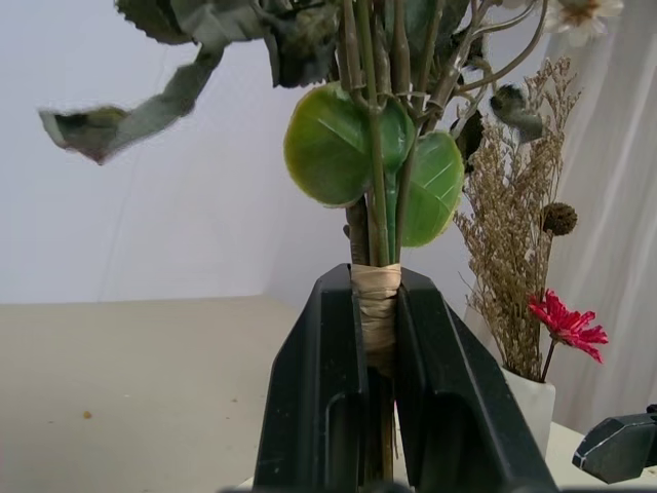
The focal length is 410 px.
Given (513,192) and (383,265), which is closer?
(383,265)

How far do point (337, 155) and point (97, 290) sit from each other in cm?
60.3

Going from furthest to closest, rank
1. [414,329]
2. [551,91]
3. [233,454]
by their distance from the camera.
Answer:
[233,454] > [551,91] > [414,329]

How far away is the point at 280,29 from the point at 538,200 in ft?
0.807

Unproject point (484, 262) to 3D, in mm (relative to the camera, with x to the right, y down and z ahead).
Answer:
(110, 8, 286)

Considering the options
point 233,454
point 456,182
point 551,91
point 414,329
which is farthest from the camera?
point 233,454

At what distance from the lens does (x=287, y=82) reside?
0.087 meters

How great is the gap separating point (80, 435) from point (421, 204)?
1.108ft

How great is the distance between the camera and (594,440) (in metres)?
0.188

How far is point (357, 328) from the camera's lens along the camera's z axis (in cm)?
6.9

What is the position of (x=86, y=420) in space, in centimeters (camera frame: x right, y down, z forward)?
(-19.6, 13.7, 32.5)

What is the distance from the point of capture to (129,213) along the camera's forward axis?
58.9 centimetres

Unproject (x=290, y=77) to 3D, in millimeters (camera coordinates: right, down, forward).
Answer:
(-8, -37, 86)

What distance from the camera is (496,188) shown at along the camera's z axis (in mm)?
282

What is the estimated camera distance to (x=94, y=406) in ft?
1.135

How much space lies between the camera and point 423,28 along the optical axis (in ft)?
0.272

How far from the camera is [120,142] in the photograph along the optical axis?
0.310 feet

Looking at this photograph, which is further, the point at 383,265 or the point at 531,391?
the point at 531,391

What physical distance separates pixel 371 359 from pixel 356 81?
0.179 ft

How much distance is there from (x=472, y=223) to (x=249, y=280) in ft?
2.131

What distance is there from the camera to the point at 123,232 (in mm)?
589

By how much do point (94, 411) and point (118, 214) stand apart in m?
0.318

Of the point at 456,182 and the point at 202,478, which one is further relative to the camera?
the point at 202,478
